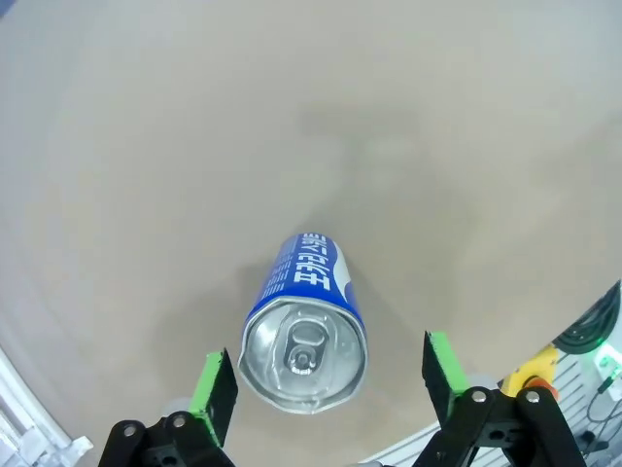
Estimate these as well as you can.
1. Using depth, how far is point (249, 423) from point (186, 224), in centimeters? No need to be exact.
Close to 18 centimeters.
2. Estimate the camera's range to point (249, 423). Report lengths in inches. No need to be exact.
It's roughly 11 inches from the lens.
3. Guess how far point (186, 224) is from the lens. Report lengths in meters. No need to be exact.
The camera is 0.25 meters from point (186, 224).
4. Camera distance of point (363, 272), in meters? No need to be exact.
Its depth is about 0.26 meters.
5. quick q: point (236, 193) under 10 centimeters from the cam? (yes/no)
No.
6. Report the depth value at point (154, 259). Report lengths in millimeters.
Around 256 millimeters.
